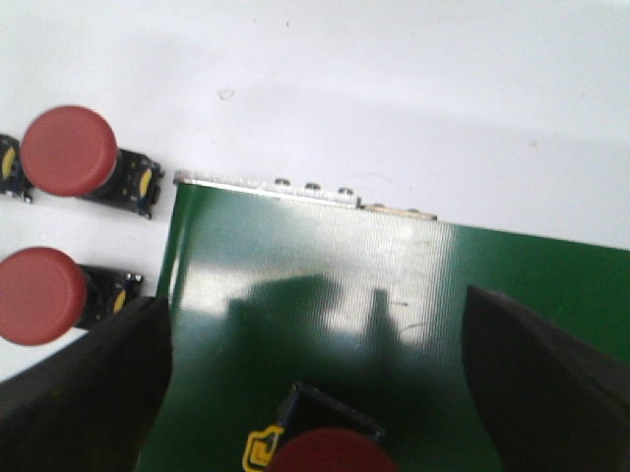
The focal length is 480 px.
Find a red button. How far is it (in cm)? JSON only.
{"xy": [42, 282], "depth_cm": 18.8}
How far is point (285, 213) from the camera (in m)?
0.201
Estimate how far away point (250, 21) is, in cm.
28.9
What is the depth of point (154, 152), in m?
0.273
